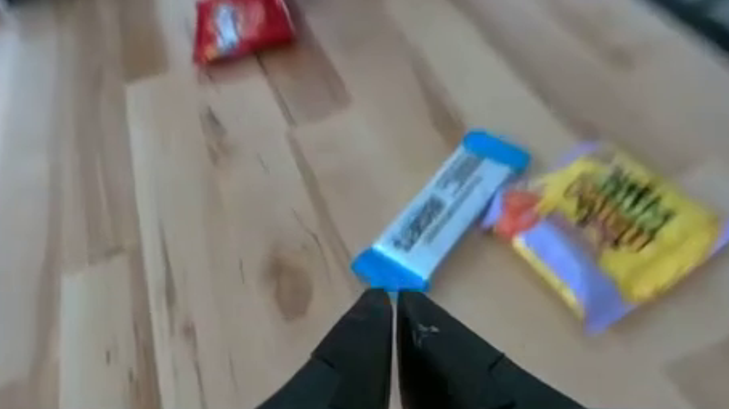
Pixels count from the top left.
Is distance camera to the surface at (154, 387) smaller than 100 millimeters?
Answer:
no
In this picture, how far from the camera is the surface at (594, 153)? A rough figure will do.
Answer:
around 242 millimeters
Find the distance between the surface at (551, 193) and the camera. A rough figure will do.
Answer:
around 221 millimeters
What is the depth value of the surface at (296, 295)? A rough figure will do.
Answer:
around 228 millimeters
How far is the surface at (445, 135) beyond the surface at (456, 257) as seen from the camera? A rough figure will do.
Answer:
around 47 millimeters
